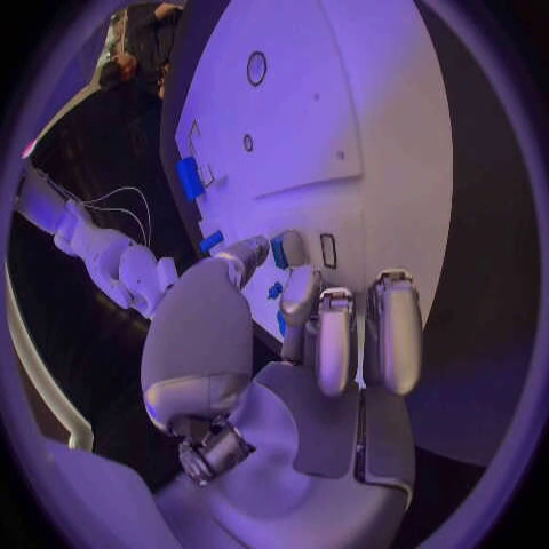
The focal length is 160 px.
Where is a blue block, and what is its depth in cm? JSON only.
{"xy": [188, 168], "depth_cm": 21.2}
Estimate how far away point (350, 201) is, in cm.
8.9
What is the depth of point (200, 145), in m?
0.161
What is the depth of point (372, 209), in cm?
8.2
